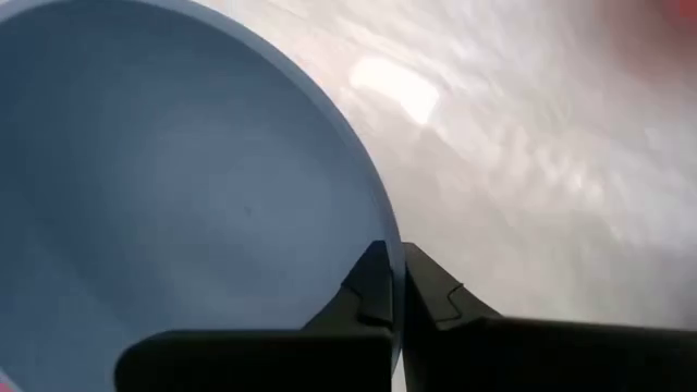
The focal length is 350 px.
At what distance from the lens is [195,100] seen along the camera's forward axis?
11.8 centimetres

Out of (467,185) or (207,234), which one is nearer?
(207,234)

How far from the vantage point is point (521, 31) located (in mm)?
238

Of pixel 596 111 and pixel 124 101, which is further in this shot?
pixel 596 111

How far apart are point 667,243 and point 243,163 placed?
0.267 m

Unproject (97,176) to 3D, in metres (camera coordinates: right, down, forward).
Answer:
(-0.095, -0.008, 0.130)

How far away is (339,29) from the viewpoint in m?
0.260

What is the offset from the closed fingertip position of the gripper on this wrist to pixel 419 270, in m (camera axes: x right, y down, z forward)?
(0.005, -0.001, -0.026)

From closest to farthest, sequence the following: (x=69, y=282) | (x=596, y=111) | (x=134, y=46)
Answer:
(x=134, y=46)
(x=69, y=282)
(x=596, y=111)

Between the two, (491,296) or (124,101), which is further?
(491,296)

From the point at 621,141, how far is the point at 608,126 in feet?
0.041

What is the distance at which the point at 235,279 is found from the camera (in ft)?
0.460

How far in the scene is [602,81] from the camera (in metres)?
0.230

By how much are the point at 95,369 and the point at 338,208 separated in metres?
0.109

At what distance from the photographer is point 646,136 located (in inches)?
8.91

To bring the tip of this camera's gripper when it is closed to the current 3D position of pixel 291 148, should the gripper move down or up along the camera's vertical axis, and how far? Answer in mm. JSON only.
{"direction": "up", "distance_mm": 35}

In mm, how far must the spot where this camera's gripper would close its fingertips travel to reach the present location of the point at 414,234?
152

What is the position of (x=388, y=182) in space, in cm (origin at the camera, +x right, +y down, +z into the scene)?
(2.6, -1.1, 25.9)

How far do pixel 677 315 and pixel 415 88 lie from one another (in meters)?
0.230

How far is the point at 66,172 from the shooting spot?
5.00 inches

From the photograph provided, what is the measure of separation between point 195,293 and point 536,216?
216 mm

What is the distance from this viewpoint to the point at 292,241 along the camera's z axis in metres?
0.133

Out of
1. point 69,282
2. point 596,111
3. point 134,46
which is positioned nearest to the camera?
point 134,46

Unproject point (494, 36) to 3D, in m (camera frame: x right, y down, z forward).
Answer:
(0.098, -0.111, 0.241)

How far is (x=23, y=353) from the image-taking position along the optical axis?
12.2cm

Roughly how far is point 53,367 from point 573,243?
283 millimetres

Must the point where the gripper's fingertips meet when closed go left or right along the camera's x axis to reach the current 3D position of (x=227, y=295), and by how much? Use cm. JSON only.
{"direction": "left", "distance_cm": 6.1}
